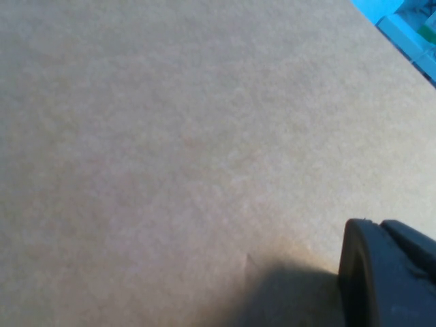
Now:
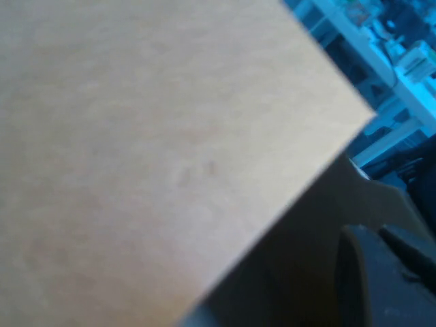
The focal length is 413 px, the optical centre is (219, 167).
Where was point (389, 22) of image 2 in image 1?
out of view
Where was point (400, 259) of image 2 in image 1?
on the gripper
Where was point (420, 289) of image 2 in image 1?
on the gripper
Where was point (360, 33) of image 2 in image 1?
out of view
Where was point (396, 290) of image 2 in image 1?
on the gripper
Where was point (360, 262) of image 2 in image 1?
on the gripper
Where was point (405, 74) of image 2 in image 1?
out of view
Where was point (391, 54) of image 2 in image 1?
out of view
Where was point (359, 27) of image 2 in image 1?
out of view
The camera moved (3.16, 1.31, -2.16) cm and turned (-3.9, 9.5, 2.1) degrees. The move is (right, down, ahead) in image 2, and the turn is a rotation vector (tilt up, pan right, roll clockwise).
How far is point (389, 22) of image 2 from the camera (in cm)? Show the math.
Match in image 1: out of view, so can't triangulate
Depth by eye ≈ 124.0 cm
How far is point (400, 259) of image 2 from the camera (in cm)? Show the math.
Match in image 1: it moves with the camera, so can't triangulate
Depth by eye ≈ 9.7 cm
